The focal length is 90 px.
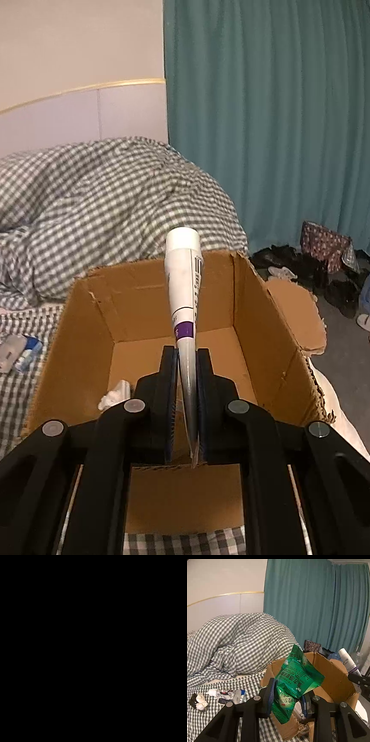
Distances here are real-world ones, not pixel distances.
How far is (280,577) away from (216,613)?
105.4 cm

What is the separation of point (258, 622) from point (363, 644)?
74.02 inches

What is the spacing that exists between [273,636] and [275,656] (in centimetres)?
12.3

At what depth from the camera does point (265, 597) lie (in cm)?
120.8

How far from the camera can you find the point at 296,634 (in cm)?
179.1

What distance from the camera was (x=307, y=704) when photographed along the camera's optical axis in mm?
69

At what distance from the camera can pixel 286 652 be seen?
1.831 ft

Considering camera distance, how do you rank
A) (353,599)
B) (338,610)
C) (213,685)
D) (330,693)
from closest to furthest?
(330,693) → (213,685) → (353,599) → (338,610)

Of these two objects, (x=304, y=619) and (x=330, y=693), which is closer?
(x=330, y=693)

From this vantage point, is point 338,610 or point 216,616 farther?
point 338,610

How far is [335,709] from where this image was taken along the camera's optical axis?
5.7 cm

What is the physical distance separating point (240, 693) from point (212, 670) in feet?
0.840

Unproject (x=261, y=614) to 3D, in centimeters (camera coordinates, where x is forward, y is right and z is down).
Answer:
(60.4, -11.7, -24.6)

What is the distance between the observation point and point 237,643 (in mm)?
459

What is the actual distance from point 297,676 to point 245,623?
0.505 meters

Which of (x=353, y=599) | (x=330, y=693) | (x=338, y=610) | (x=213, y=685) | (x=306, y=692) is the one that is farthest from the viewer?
(x=338, y=610)

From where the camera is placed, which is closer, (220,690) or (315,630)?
(220,690)

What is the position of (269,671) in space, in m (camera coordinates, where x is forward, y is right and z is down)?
(0.336, -0.035, 0.076)

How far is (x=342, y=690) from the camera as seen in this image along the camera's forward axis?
10.86 inches

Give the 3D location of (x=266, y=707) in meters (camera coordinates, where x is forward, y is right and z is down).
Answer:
(0.068, -0.011, 0.048)

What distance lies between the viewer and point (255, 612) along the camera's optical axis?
1.215m

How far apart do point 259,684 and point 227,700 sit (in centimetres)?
17.7

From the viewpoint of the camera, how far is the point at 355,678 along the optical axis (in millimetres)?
138
